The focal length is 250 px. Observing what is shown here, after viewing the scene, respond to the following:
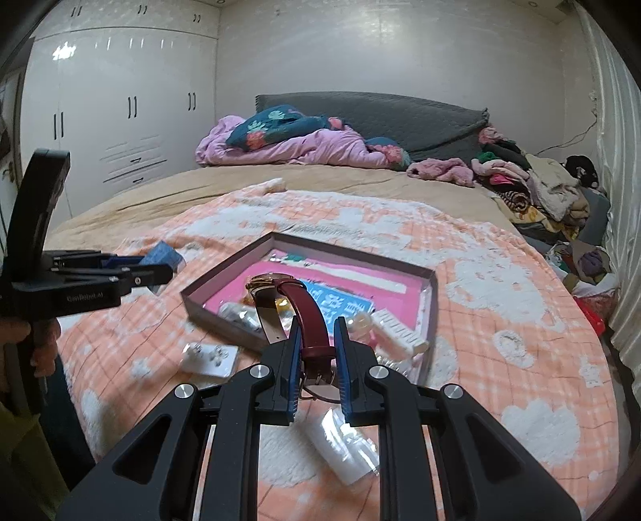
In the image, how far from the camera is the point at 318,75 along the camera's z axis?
189.7 centimetres

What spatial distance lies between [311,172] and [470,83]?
175.9 cm

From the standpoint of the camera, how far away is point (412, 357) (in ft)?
0.720

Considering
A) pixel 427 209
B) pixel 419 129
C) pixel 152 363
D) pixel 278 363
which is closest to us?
pixel 278 363

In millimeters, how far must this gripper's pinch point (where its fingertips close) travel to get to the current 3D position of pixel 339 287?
246

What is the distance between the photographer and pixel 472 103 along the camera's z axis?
149.0cm

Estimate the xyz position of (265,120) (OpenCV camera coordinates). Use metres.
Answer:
(-0.357, -0.950, 1.418)

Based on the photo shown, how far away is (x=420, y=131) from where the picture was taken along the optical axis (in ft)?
5.542

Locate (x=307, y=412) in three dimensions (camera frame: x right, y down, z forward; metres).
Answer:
(-0.011, 0.145, 0.207)

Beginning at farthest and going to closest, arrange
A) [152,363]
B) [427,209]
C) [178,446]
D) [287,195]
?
[287,195], [427,209], [152,363], [178,446]

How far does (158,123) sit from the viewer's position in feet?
5.863

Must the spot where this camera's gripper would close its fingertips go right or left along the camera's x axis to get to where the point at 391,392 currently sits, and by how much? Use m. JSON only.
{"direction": "right", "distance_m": 0.020}

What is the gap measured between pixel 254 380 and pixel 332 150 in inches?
61.30

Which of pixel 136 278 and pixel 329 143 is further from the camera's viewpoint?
pixel 329 143

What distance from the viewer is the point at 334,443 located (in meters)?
0.171

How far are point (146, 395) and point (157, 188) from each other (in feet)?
3.916

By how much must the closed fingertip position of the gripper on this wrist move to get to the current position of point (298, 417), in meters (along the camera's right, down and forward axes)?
(-0.021, 0.112, 0.073)

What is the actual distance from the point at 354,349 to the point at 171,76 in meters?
2.967

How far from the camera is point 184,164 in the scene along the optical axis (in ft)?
7.569

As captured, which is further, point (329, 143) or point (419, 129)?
point (419, 129)

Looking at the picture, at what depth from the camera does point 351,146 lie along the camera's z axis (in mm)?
1427

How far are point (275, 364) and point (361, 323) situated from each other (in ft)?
0.610

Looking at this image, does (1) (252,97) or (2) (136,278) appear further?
(1) (252,97)

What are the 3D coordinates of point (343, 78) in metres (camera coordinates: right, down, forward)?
(0.233, -1.751, 1.840)

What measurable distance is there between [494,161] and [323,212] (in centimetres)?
139.2

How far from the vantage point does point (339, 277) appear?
0.398 meters

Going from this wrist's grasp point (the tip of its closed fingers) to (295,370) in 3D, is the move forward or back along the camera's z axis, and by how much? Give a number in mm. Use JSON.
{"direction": "back", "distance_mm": 51}
